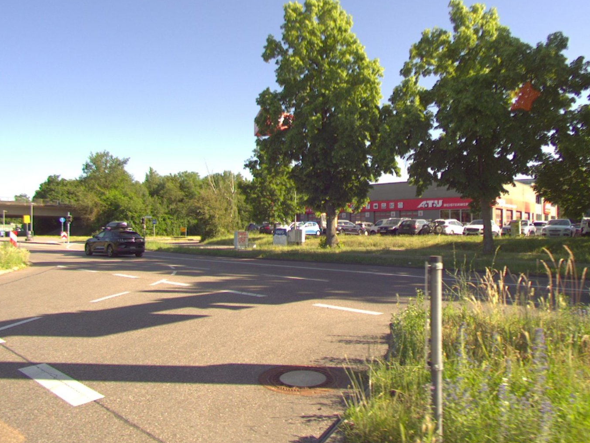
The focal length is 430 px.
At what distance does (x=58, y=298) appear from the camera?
30.5 feet

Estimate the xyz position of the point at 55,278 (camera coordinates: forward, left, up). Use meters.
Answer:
(13.37, 7.20, -1.66)

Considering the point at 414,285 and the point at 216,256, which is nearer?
the point at 414,285

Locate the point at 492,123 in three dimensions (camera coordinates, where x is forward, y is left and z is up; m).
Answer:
(17.80, -8.26, 3.98)

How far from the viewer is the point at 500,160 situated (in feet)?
70.2

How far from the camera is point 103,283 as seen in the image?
12259 mm

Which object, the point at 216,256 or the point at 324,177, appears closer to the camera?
the point at 324,177

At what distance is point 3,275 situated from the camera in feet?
46.4

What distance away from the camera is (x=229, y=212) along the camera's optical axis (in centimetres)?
6031

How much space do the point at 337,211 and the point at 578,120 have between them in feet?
46.9

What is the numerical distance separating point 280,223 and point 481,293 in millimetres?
29806

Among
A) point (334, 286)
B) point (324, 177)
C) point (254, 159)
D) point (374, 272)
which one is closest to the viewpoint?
point (334, 286)

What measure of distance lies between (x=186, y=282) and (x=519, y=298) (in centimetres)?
894

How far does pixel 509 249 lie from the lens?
2484cm

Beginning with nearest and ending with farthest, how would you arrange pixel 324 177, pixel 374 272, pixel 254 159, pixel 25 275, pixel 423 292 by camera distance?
pixel 423 292 < pixel 25 275 < pixel 374 272 < pixel 324 177 < pixel 254 159

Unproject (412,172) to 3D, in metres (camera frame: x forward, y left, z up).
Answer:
(23.62, -6.49, 2.59)

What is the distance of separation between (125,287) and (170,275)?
3.46 metres

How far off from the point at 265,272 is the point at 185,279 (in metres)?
3.84

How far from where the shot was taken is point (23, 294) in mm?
10024

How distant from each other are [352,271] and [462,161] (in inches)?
337

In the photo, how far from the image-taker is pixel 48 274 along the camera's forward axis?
48.7 ft

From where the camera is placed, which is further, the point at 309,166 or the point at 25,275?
the point at 309,166

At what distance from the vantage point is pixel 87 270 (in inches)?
668
